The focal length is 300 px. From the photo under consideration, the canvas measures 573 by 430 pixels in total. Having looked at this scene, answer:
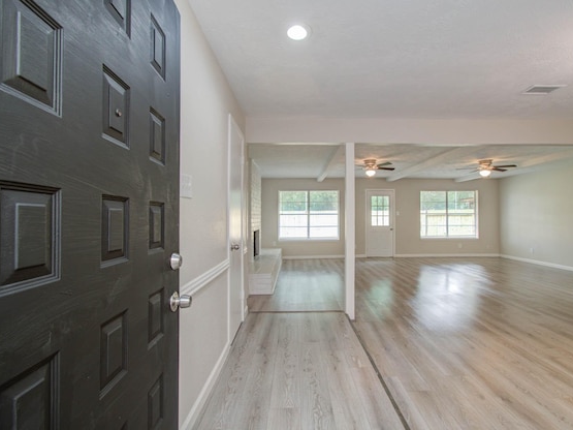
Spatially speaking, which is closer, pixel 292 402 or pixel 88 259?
pixel 88 259

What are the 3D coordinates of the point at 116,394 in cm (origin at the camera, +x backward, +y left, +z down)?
(-72, 39, 41)

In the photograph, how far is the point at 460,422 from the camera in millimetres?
1683

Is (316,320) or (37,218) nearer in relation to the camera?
(37,218)

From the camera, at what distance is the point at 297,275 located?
6246mm

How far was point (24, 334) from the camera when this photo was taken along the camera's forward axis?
18.8 inches

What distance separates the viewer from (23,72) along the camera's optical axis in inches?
18.8

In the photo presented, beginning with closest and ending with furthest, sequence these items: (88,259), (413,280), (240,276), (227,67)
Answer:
(88,259) < (227,67) < (240,276) < (413,280)

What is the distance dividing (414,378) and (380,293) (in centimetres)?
258

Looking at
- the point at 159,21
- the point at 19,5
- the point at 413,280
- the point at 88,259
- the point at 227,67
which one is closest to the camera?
the point at 19,5

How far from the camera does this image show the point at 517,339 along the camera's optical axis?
278cm

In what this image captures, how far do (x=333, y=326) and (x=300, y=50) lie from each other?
263cm

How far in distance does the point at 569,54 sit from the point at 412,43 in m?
1.16

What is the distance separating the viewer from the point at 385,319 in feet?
11.2

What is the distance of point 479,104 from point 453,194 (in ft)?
21.7

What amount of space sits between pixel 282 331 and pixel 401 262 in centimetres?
558

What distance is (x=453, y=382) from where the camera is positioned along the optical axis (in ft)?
6.81

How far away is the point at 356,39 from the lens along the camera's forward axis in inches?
77.4

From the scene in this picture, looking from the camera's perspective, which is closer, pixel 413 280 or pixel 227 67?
pixel 227 67

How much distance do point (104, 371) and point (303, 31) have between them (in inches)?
77.9

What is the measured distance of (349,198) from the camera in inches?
137

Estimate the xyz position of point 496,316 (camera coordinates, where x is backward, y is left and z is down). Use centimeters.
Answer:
(-342, -246, 119)

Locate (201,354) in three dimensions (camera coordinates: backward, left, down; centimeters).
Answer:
(-192, 52, 86)
